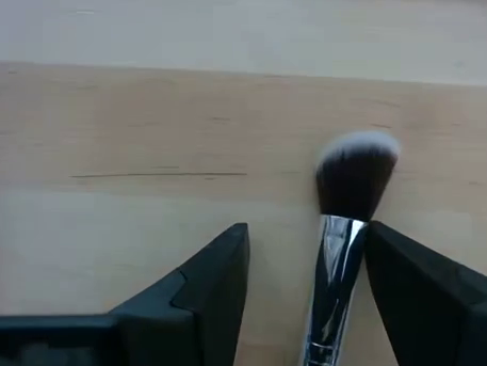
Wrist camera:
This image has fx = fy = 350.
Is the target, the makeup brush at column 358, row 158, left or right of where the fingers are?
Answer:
Hmm, right.
